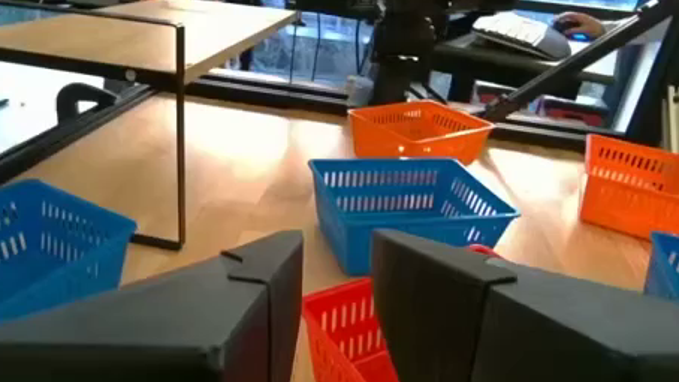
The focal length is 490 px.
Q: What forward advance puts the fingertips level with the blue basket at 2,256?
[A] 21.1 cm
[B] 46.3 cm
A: [A]
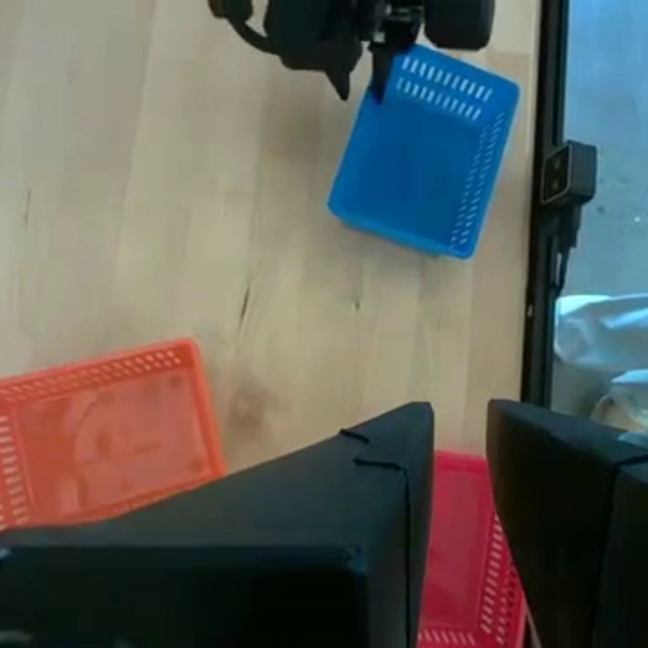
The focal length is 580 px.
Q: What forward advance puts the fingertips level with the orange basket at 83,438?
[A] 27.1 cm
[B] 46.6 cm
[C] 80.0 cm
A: [A]
